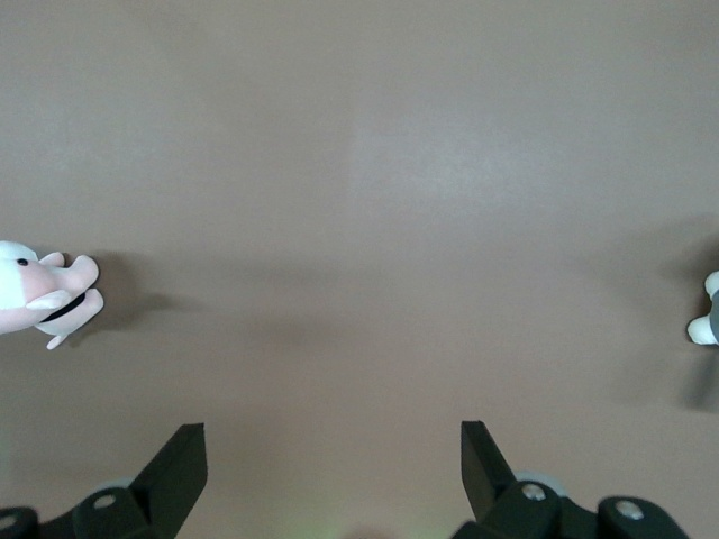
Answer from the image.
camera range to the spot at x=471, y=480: 13.7 cm
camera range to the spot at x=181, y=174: 63.0 cm
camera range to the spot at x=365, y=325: 65.3 cm
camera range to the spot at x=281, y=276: 64.7 cm
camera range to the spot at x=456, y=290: 64.0 cm
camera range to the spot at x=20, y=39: 61.0 cm
